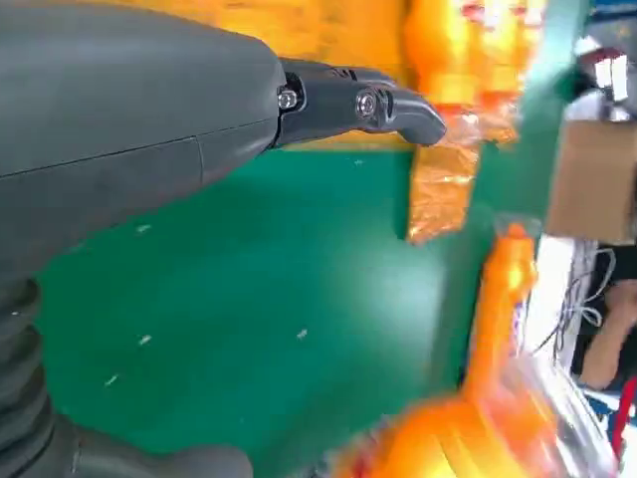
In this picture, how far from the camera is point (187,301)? approximately 10in
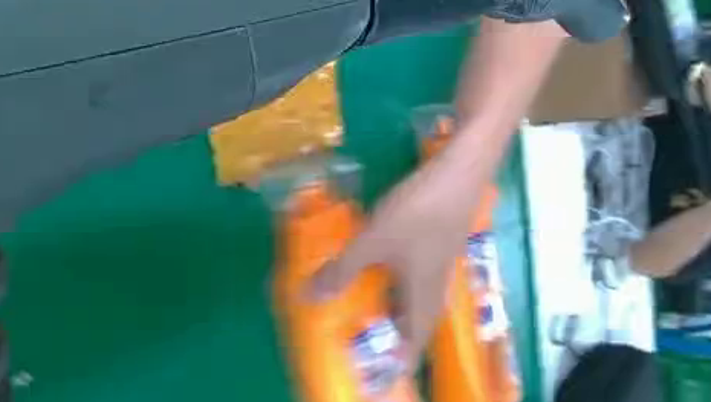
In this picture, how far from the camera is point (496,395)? approximately 23in
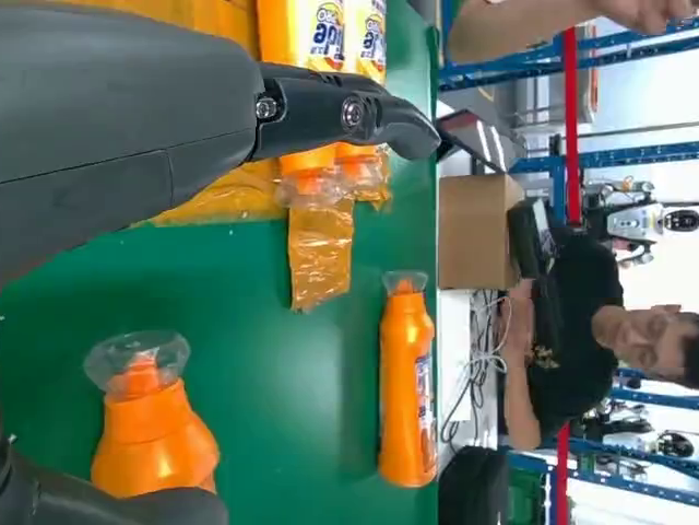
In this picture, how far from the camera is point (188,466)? approximately 11in
